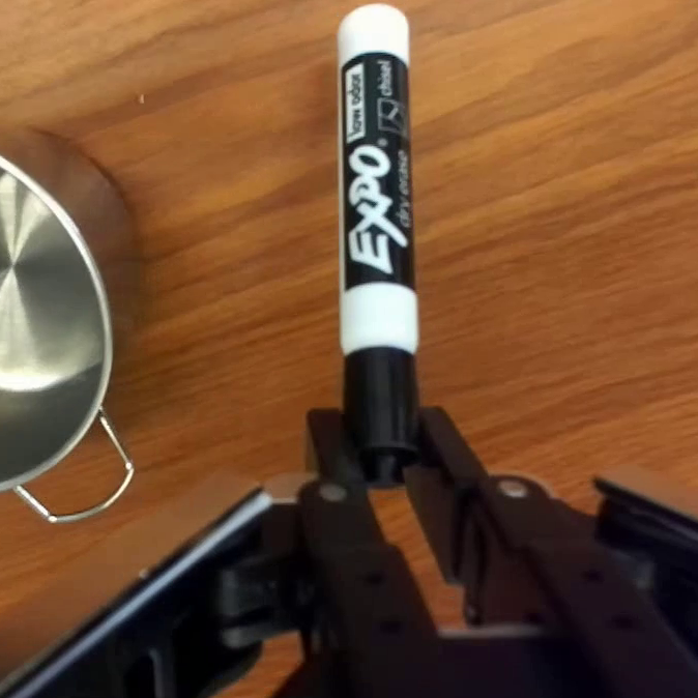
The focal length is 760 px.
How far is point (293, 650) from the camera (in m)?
0.303
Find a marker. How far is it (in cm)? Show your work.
Pixel: (377, 288)
Opposite edges: (340, 245), (412, 244)
Size in pixels = sqrt((412 - 340)**2 + (245 - 244)**2) = 72 px
Real size ~ 1.6 cm
Distance = focal length * real size / size in pixels = 760 * 1.6 / 72 = 16.9 cm
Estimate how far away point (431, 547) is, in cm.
14.4
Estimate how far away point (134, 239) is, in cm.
24.9
